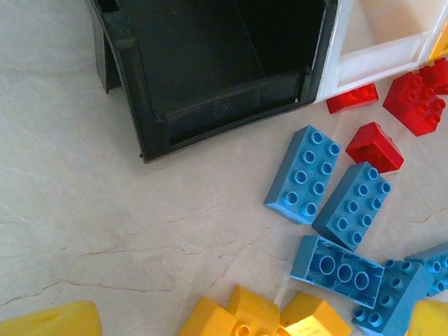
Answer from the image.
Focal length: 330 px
**how to center the jaws on the white plastic bin @ 384,35? left or right, up or down, how much**
11 centimeters to the right, then 7 centimeters up

**Is the black rectangular plastic bin @ 204,65 on the left or right of the gripper as seen in the photo?**
Left

**How far must the jaws travel forward to reach the level of the black rectangular plastic bin @ 204,65?**
17 centimeters

**So how far away from us is the white plastic bin @ 384,35 in this picture?**
28 centimeters

